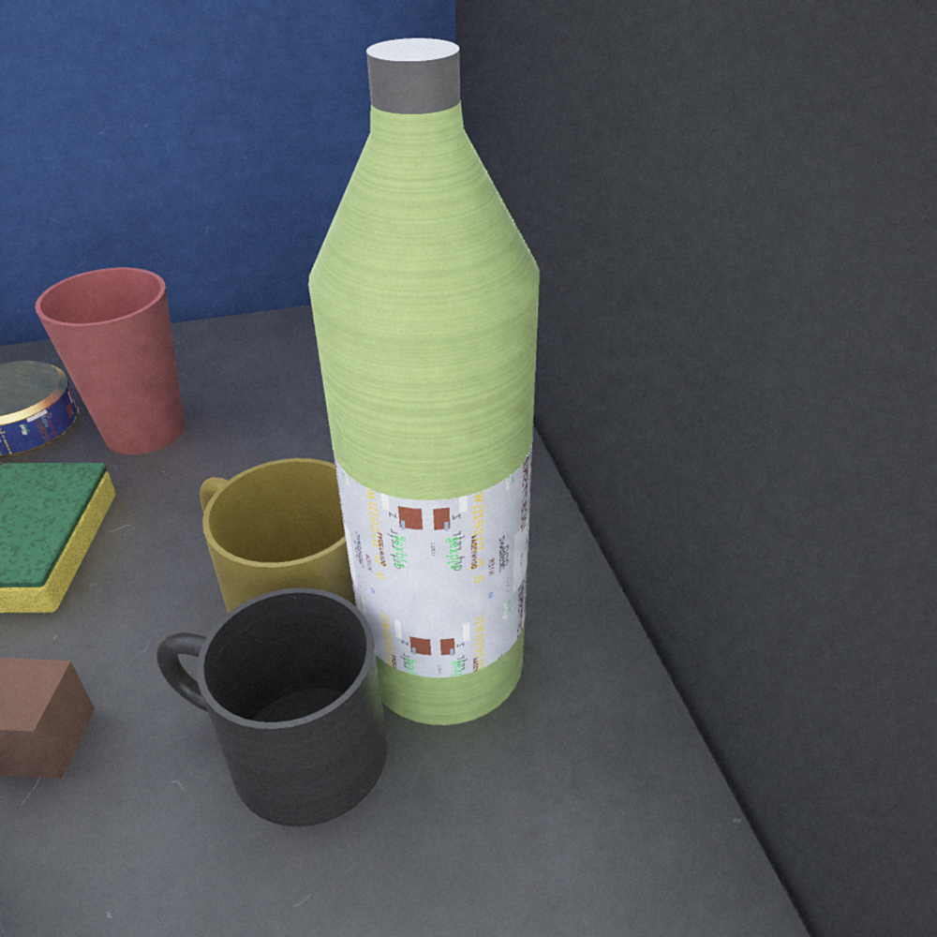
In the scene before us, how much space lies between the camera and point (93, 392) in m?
0.573

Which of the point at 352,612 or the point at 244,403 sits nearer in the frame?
the point at 352,612

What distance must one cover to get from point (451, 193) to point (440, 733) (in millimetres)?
273

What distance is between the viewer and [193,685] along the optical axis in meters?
0.419

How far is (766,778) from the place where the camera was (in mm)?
379

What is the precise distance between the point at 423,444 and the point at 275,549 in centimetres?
22.2

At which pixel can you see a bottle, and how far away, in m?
[430, 394], 0.303 m

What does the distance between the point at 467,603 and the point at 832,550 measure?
0.156m

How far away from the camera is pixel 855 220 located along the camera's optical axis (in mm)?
260

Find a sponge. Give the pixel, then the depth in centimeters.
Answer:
(47, 528), 51.2 centimeters

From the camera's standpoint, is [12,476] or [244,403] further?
[244,403]

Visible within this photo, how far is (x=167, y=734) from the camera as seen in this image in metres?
0.432

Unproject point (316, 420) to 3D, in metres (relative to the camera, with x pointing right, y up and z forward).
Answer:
(-0.117, 0.037, 0.645)

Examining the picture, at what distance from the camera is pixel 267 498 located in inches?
18.99

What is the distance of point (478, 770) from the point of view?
413 mm

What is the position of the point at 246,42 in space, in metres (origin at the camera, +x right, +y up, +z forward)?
(-0.173, 0.332, 0.653)

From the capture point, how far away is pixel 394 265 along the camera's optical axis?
283 mm

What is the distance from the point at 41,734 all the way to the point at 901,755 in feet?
1.201

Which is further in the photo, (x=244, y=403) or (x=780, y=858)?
(x=244, y=403)
